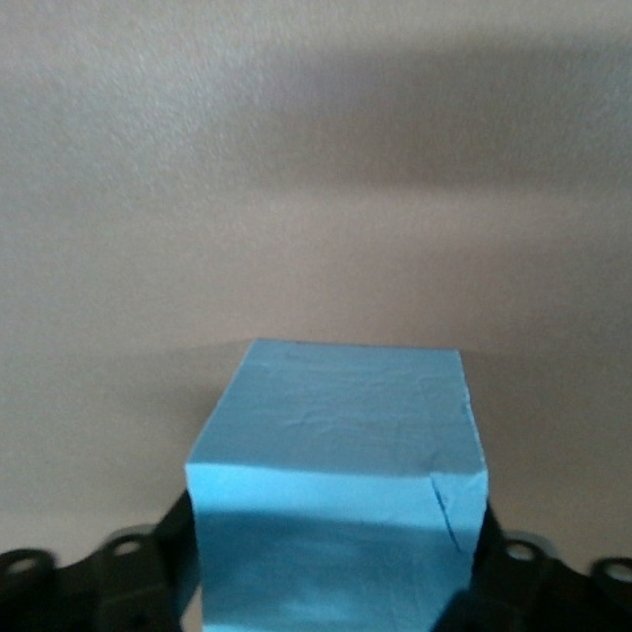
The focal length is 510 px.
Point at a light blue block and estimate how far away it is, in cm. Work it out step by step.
Pixel: (337, 486)
Endpoints: (188, 485), (486, 485)
Apparent span = 486 - 188 = 298 px
Physical span: about 6.1 cm
Distance = focal length * physical span / apparent span = 510 * 6.1 / 298 = 10.4 cm
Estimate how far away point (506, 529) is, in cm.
17.1
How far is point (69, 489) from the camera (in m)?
0.17
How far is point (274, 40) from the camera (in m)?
0.12
